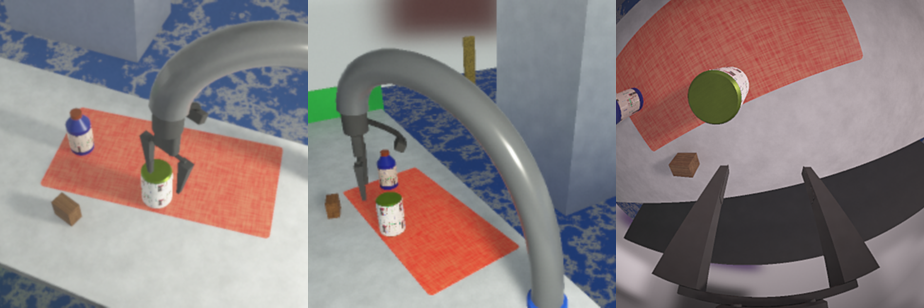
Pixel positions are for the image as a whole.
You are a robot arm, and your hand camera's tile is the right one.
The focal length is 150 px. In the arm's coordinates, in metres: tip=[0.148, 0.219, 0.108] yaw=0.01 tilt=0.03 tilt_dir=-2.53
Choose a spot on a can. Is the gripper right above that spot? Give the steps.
Can: at (718, 94)
Spot straight below the gripper: (764, 110)
Offset right in the picture ≈ -0.060 m
Offset up in the picture ≈ 0.055 m
Picture right, in the arm's axes = (cos(yaw), sin(yaw)) = (cos(0.01), sin(0.01)) = (1.000, 0.010)
Picture up, in the arm's axes = (-sin(yaw), cos(yaw)) = (-0.010, 1.000)
Move = offset right × picture right + offset up × picture up = -0.060 × (1.000, 0.010) + 0.055 × (-0.010, 1.000) = (-0.061, 0.054) m
Goal = tip + move = (0.148, 0.219) + (-0.061, 0.054) = (0.087, 0.273) m
Distance to move = √((-0.061)² + 0.054²) = 0.081 m
Lined up (within 0.02 m)? 0.081 ≥ 0.02, so no
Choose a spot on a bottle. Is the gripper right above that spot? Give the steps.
Bottle: at (619, 107)
Spot straight below the gripper: (764, 110)
Offset right in the picture ≈ -0.296 m
Offset up in the picture ≈ 0.040 m
Picture right, in the arm's axes = (cos(yaw), sin(yaw)) = (cos(0.01), sin(0.01)) = (1.000, 0.010)
Picture up, in the arm's axes = (-sin(yaw), cos(yaw)) = (-0.010, 1.000)
Move = offset right × picture right + offset up × picture up = -0.296 × (1.000, 0.010) + 0.040 × (-0.010, 1.000) = (-0.296, 0.037) m
Goal = tip + move = (0.148, 0.219) + (-0.296, 0.037) = (-0.148, 0.256) m
Distance to move = √((-0.296)² + 0.037²) = 0.298 m
Lined up (within 0.02 m)? 0.298 ≥ 0.02, so no
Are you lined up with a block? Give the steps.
Block: at (685, 164)
Spot straight below the gripper: (764, 110)
Offset right in the picture ≈ -0.176 m
Offset up in the picture ≈ -0.114 m
Picture right, in the arm's axes = (cos(yaw), sin(yaw)) = (cos(0.01), sin(0.01)) = (1.000, 0.010)
Picture up, in the arm's axes = (-sin(yaw), cos(yaw)) = (-0.010, 1.000)
Move = offset right × picture right + offset up × picture up = -0.176 × (1.000, 0.010) + (-0.114) × (-0.010, 1.000) = (-0.175, -0.116) m
Goal = tip + move = (0.148, 0.219) + (-0.175, -0.116) = (-0.027, 0.103) m
Distance to move = √((-0.175)² + (-0.116)²) = 0.210 m
Lined up (within 0.02 m)? 0.210 ≥ 0.02, so no
